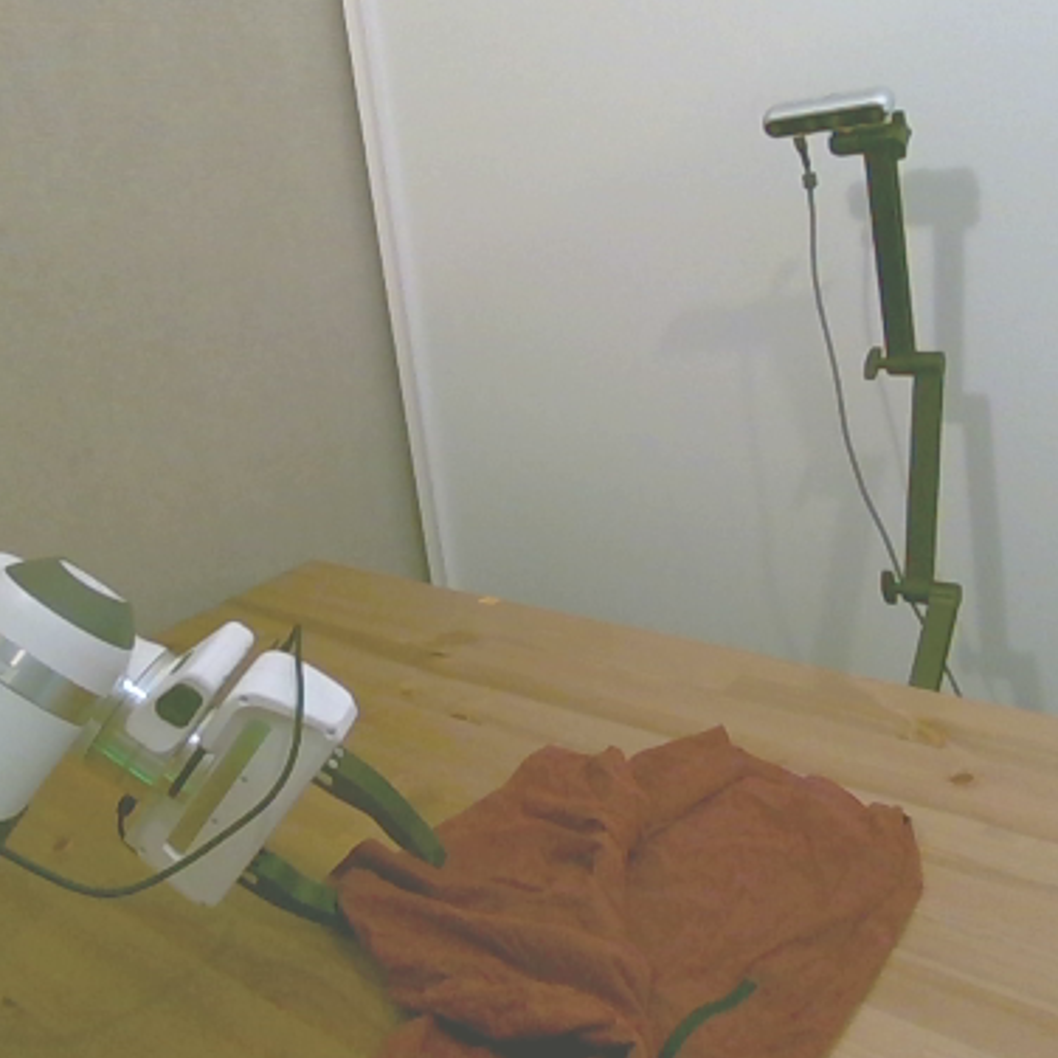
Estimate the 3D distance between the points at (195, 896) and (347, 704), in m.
0.190
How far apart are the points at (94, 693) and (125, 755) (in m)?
0.080
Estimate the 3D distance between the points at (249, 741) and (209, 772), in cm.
4.2
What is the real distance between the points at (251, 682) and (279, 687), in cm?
1.7
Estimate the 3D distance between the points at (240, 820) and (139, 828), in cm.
7.9
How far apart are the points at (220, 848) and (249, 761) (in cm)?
7.8
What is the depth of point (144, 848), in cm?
73.6
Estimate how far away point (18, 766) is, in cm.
58.9
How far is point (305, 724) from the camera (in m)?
0.666
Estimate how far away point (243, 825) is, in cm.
70.8
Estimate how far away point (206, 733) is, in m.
0.674
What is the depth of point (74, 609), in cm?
60.3
